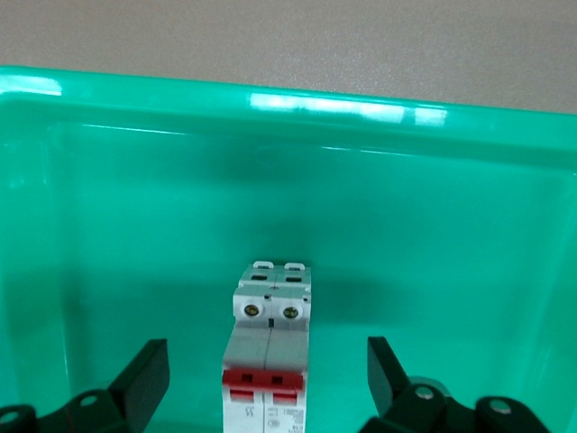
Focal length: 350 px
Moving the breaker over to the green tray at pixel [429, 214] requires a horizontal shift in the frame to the right.
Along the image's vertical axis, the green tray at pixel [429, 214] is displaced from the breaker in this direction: up.
